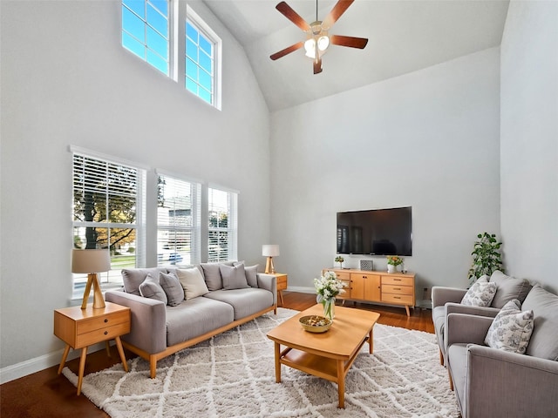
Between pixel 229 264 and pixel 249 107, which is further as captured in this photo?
pixel 249 107

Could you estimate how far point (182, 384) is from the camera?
7.90 feet

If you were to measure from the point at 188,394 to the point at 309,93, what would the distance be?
563cm

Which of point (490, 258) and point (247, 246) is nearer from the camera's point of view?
point (490, 258)

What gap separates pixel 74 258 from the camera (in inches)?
99.9

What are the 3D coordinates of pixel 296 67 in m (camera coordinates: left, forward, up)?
(-0.36, 5.67, 2.85)

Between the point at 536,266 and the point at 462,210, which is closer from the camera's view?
the point at 536,266

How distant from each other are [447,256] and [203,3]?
6.01m

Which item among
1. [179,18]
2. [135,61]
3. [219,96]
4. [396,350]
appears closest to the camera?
[396,350]

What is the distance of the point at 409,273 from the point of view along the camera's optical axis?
16.0 ft

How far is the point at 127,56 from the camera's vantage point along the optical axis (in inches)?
141

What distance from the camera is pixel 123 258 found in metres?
3.54

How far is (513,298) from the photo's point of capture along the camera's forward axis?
2.49 m

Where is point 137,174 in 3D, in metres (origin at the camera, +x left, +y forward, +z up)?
(1.87, 3.72, 0.45)

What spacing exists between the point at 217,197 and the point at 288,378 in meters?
3.37

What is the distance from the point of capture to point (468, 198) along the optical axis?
459cm

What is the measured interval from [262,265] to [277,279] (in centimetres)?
128

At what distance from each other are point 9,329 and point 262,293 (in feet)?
8.79

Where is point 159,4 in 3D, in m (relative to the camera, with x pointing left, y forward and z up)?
(1.80, 4.23, 3.06)

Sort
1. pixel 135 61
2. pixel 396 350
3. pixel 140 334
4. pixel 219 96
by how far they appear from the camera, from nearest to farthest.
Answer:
pixel 140 334
pixel 396 350
pixel 135 61
pixel 219 96

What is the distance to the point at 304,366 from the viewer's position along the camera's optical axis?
234 cm

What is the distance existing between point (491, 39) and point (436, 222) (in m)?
2.98

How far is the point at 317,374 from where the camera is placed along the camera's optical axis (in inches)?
88.2
